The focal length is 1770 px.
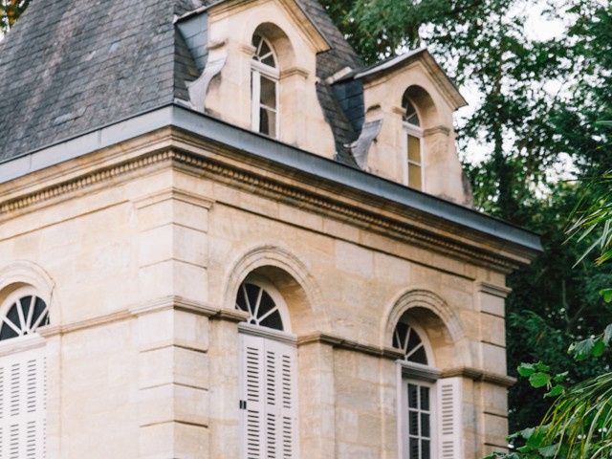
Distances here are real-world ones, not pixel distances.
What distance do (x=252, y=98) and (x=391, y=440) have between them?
188 inches

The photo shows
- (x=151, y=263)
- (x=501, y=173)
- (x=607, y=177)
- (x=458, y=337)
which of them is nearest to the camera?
(x=607, y=177)

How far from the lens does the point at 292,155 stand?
71.6 feet

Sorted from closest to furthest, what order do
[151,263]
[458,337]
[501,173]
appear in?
[151,263] < [458,337] < [501,173]

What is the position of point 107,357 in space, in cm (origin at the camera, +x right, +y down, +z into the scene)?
(-235, 151, 2100)

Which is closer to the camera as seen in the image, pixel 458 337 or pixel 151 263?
pixel 151 263

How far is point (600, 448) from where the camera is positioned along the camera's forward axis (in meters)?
13.6

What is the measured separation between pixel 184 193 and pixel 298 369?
301 cm

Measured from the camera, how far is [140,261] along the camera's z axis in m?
20.9

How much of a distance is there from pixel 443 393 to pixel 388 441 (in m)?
1.71

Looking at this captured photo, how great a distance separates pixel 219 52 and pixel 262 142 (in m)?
1.49

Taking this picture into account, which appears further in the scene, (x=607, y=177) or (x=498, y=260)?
(x=498, y=260)

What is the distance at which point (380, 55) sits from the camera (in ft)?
103

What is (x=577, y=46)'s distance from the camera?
2681 cm

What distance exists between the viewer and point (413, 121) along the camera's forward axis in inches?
990

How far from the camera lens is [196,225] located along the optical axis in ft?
68.7

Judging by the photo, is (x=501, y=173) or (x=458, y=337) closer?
(x=458, y=337)

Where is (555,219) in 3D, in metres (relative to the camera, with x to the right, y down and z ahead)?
(4.19, -0.17, 29.84)

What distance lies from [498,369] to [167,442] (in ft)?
21.5

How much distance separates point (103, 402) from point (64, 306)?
1435 mm

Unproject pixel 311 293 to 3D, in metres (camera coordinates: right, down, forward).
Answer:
(0.07, 0.80, 22.34)

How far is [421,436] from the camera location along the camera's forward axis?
24.0 meters

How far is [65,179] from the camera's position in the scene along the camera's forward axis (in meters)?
21.6
